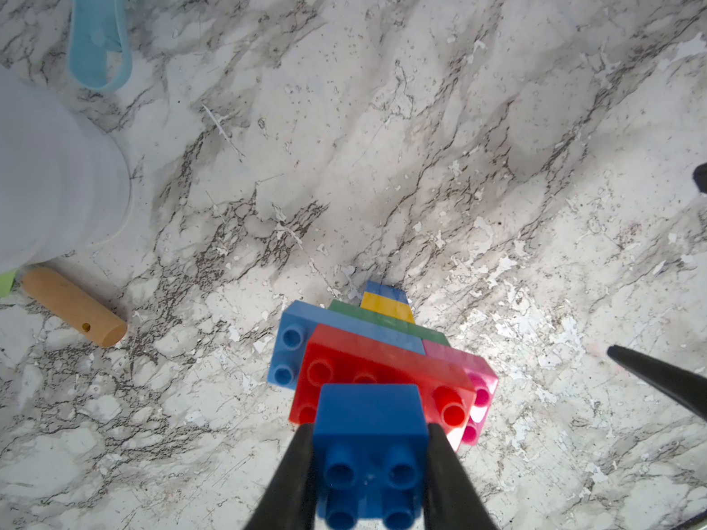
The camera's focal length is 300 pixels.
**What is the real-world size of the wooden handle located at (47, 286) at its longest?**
Somewhere around 0.085 m.

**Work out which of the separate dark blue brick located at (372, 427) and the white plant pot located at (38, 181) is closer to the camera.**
The separate dark blue brick.

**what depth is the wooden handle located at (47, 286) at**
Somewhere near 0.234 m.

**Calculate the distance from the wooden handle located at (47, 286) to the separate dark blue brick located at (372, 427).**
approx 0.294 m

